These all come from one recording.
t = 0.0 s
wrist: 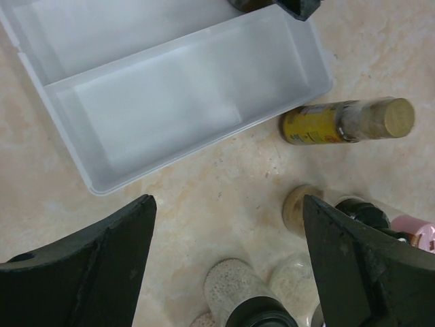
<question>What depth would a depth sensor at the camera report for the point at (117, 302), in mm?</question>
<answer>The point at (117, 302) sits about 99 millimeters away.</answer>
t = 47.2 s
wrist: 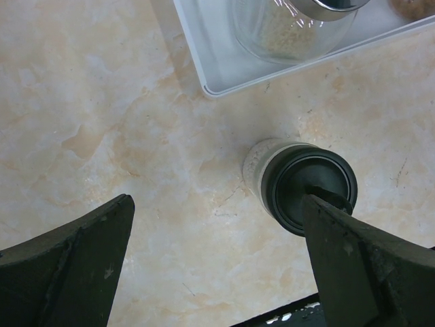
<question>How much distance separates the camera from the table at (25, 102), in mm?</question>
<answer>280 millimeters or so.</answer>
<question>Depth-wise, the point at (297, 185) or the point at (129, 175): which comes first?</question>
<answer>the point at (297, 185)</answer>
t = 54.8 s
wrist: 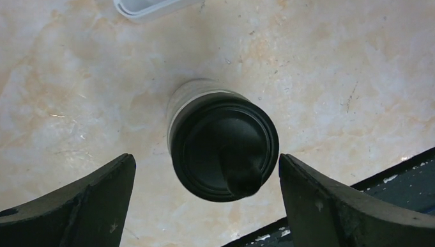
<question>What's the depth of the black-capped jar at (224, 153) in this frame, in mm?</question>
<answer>The black-capped jar at (224, 153) sits about 147 millimeters away.</answer>
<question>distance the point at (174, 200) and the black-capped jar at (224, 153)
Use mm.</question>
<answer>approx 149 millimeters</answer>
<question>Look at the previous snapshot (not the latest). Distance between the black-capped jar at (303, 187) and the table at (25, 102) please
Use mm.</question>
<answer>I get 268 millimeters.</answer>
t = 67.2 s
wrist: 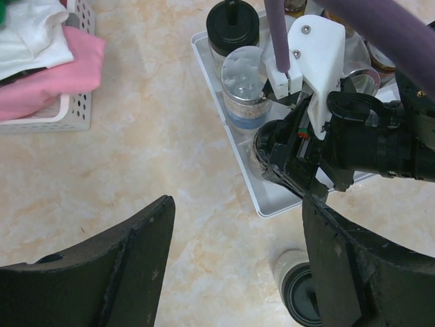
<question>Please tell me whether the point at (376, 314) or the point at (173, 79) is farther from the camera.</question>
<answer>The point at (173, 79), by depth.</answer>
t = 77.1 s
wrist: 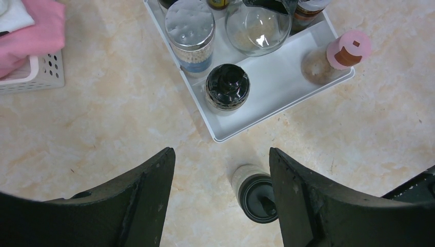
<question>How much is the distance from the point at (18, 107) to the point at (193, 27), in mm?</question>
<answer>I'd say 360 millimeters.</answer>
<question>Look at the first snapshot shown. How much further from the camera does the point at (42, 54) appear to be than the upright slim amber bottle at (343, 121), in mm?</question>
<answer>My estimate is 39 millimeters.</answer>
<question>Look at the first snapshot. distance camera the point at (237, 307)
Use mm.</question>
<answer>Roughly 254 millimeters from the viewpoint.</answer>
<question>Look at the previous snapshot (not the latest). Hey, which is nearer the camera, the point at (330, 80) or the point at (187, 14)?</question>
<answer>The point at (330, 80).</answer>
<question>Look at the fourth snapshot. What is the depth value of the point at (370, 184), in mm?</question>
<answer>Maybe 406 millimeters.</answer>
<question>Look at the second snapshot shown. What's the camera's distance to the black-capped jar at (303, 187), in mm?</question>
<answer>It's 195 millimeters away.</answer>
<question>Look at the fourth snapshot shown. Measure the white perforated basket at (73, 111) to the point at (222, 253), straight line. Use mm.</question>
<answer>Best guess: 281 millimeters.</answer>
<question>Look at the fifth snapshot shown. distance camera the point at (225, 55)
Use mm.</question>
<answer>That's 406 millimeters.</answer>
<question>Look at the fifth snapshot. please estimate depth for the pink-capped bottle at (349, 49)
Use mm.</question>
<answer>Approximately 304 millimeters.</answer>
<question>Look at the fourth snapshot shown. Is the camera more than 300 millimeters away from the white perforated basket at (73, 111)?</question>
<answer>Yes</answer>
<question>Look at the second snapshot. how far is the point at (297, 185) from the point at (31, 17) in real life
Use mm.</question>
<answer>That's roughly 282 millimeters.</answer>
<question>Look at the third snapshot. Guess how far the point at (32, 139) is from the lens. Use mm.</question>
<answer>Close to 236 millimeters.</answer>
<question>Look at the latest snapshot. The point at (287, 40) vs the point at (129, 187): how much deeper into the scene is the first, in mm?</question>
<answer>323 millimeters, approximately.</answer>
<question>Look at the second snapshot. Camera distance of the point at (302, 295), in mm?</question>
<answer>That's 327 millimeters.</answer>
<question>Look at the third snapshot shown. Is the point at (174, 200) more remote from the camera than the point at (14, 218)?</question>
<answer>Yes</answer>
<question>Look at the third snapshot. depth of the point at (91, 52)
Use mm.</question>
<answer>I'd estimate 229 millimeters.</answer>
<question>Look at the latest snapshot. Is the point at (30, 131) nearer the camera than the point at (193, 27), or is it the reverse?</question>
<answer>Looks like the point at (193, 27).</answer>
